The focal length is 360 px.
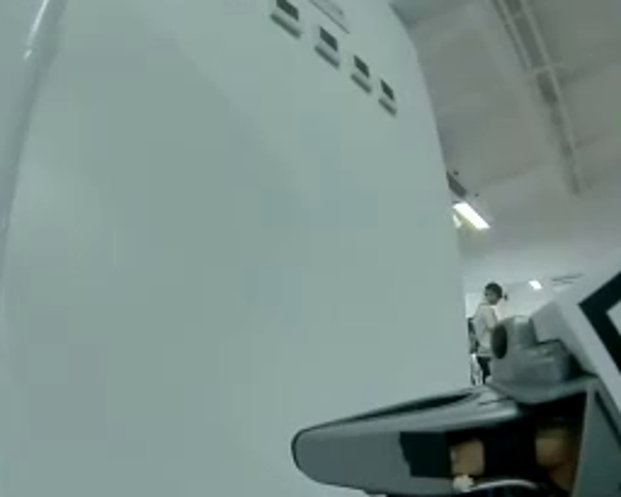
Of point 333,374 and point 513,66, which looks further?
point 513,66

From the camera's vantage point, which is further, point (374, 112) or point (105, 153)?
point (374, 112)

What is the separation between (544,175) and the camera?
16.139 feet

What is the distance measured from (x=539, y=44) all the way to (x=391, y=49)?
8.831ft

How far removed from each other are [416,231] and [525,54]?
321.7cm

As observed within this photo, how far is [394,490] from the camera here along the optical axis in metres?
0.133

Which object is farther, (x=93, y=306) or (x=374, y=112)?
(x=374, y=112)

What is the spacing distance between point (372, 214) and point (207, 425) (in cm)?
52.9

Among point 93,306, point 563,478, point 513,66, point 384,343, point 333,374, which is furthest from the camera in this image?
point 513,66

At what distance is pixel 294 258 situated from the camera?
0.535 meters

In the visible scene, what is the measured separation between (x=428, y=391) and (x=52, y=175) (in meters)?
0.785

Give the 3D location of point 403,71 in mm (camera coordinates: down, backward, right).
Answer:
(-598, -1224, 315)

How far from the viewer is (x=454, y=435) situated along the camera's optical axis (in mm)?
129

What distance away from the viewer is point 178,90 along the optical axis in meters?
0.462

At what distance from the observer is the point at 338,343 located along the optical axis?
55.7 cm

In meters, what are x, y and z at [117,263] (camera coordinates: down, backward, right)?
(0.008, -0.335, -0.190)

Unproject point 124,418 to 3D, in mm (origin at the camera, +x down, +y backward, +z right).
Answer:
(155, -289, -174)

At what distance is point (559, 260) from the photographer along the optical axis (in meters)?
5.437

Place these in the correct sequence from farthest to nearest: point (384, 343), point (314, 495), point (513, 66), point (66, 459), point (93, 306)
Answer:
point (513, 66), point (384, 343), point (314, 495), point (93, 306), point (66, 459)

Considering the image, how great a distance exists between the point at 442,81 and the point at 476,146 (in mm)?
1260

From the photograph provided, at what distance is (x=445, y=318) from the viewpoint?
919 mm

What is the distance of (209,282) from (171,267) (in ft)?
0.168

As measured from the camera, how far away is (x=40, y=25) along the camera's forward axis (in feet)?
1.111
